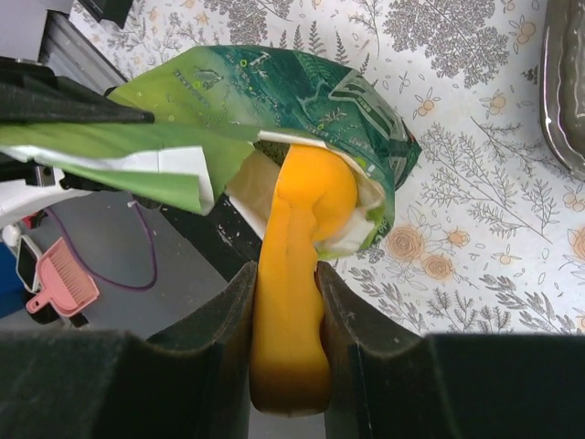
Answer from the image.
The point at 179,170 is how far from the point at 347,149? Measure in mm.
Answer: About 99 mm
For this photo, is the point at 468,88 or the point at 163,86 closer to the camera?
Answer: The point at 163,86
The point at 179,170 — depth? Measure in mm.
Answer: About 170 mm
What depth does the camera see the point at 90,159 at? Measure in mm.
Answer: About 165 mm
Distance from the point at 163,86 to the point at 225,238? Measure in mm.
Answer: About 305 mm
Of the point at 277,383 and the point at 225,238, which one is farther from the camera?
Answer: The point at 225,238
